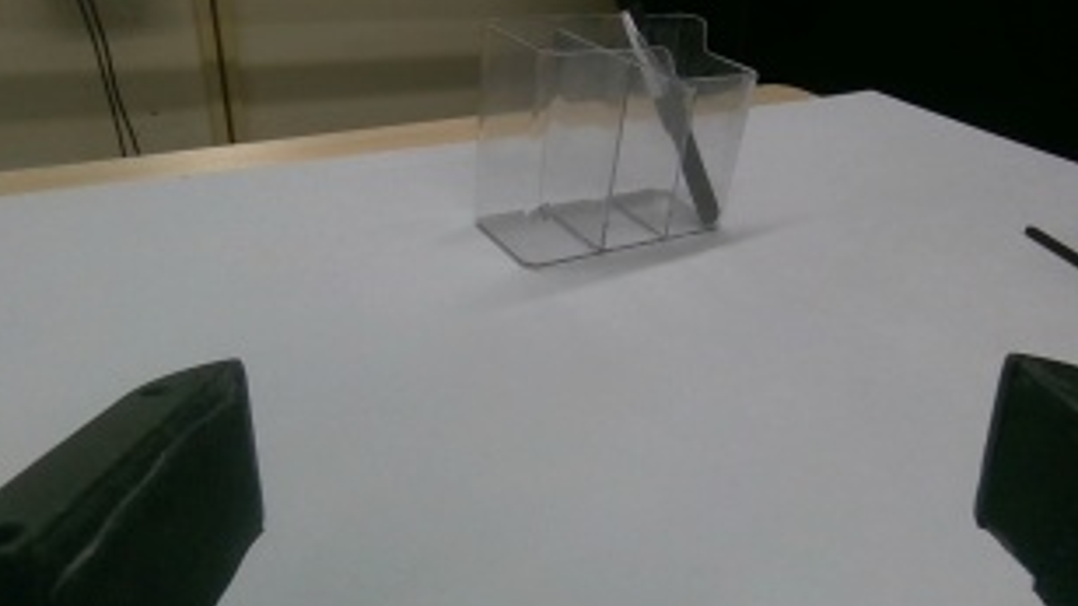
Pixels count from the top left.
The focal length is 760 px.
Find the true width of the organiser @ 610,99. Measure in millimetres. 133 millimeters
